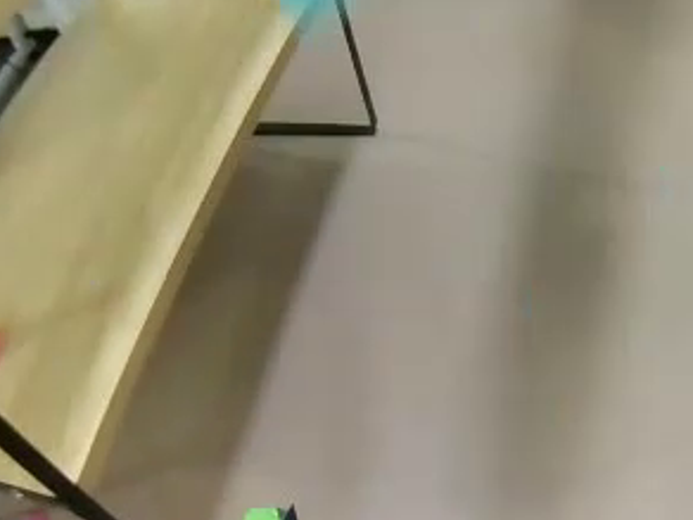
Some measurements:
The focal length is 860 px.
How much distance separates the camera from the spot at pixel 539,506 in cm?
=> 48 cm.
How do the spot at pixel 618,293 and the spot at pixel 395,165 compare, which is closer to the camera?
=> The spot at pixel 618,293.
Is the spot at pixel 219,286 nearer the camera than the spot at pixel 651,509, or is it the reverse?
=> The spot at pixel 651,509.
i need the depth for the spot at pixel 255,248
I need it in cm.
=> 66 cm.
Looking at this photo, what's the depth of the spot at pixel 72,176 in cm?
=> 51 cm.
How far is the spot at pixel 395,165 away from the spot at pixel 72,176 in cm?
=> 27 cm.
